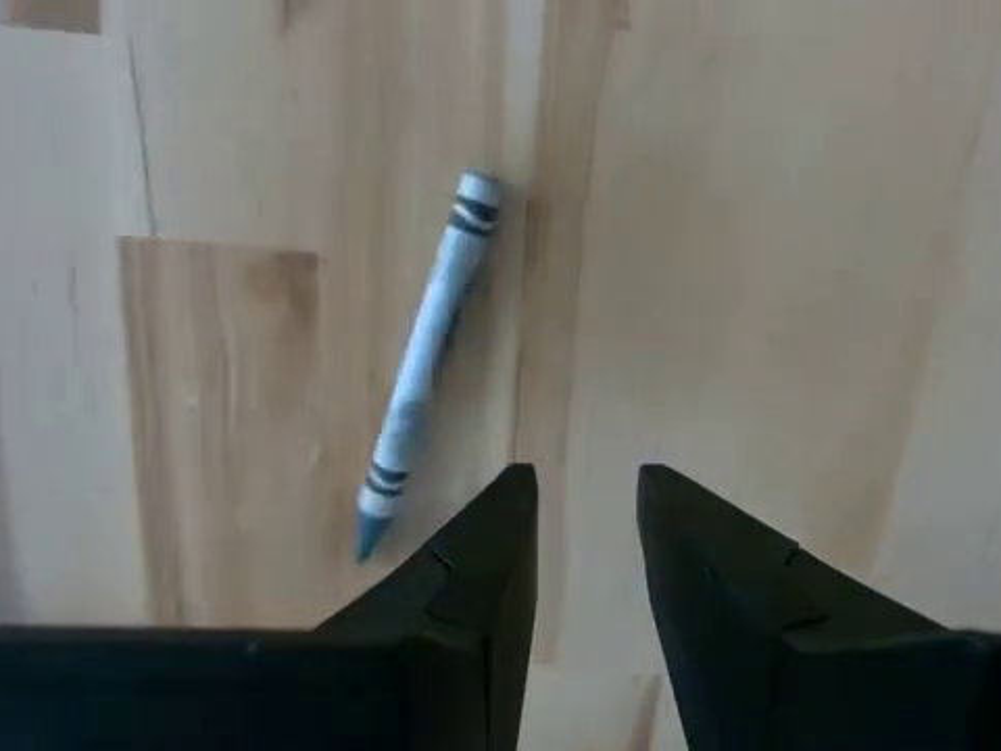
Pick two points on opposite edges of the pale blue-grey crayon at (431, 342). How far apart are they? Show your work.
Actual size ≈ 9.4 cm
Edges: (359, 560), (487, 176)
Apparent size = √((487 - 359)² + (560 - 176)²) = 405 px
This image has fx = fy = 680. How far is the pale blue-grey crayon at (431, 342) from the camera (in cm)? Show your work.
Depth = focal length · actual size / apparent size = 680 · 9.4 / 405 = 15.8 cm
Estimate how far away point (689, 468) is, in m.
0.155
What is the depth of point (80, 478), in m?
0.164
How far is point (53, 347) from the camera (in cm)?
15.4
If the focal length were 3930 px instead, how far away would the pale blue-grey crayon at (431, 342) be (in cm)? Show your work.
Depth = focal length · actual size / apparent size = 3930 · 9.4 / 405 = 91.2 cm
